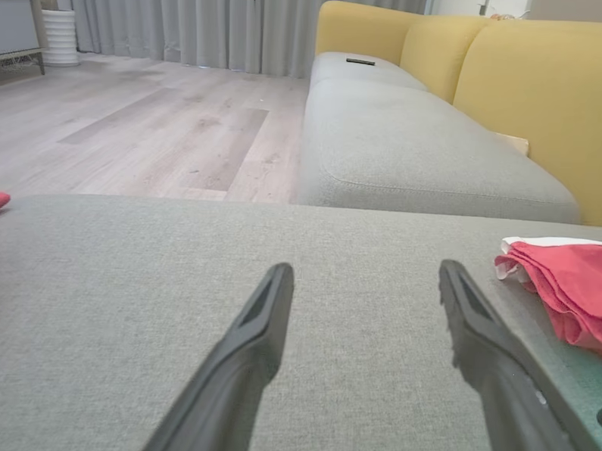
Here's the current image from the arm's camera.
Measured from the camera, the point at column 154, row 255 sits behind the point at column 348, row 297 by 4.9cm.
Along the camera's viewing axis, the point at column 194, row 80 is 305.0cm out.
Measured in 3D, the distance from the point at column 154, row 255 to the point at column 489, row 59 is 138.1cm.
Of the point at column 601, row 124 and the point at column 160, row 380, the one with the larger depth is the point at column 601, row 124.
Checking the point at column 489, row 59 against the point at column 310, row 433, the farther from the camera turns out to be the point at column 489, row 59.
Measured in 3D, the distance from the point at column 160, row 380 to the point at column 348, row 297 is 14.4cm.
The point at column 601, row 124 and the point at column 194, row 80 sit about 290.7cm from each other.
